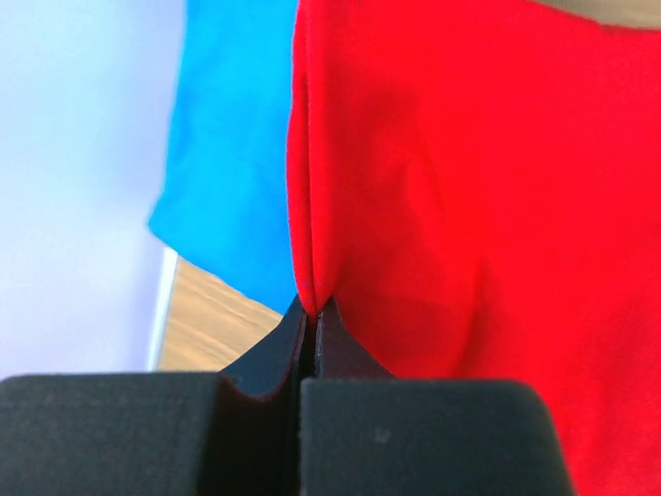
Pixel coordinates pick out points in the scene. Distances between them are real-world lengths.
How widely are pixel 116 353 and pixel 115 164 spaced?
7.05 inches

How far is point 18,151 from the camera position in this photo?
0.248 metres

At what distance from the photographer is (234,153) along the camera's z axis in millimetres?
257

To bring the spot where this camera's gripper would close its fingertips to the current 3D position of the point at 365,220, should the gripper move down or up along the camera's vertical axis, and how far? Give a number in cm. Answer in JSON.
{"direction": "up", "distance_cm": 3.2}

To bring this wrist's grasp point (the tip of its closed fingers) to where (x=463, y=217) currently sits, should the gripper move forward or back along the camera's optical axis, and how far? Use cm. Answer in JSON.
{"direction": "forward", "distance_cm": 3.2}

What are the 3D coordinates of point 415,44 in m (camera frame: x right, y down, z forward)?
(0.036, -0.091, 0.176)

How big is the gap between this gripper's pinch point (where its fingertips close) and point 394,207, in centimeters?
5.5

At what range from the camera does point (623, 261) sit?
167mm

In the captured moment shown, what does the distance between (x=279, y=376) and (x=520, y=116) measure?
0.159 meters

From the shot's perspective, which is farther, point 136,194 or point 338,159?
point 136,194

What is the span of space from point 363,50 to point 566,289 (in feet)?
0.438

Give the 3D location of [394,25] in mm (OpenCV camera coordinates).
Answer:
(26, -97, 172)

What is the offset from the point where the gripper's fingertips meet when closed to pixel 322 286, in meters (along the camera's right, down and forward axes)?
(0.003, -0.008, -0.015)

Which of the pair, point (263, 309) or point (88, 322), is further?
point (88, 322)

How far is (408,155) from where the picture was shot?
6.96 inches

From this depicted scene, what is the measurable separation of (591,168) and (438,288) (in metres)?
0.081

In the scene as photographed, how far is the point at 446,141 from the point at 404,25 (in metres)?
0.053

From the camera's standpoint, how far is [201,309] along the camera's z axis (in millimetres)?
321

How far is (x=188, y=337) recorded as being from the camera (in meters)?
0.332

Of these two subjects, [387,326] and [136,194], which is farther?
[136,194]

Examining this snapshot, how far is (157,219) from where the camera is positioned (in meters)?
0.304

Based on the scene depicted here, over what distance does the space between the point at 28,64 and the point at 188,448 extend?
294 millimetres

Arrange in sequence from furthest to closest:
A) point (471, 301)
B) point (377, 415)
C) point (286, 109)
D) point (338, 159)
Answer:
point (286, 109) > point (471, 301) > point (338, 159) > point (377, 415)

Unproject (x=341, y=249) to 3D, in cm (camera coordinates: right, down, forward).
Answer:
(0.3, -0.1, 15.0)

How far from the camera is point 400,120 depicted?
6.93 inches

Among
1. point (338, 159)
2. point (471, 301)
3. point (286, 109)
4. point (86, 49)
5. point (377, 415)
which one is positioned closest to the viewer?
point (377, 415)

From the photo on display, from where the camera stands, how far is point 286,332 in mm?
106
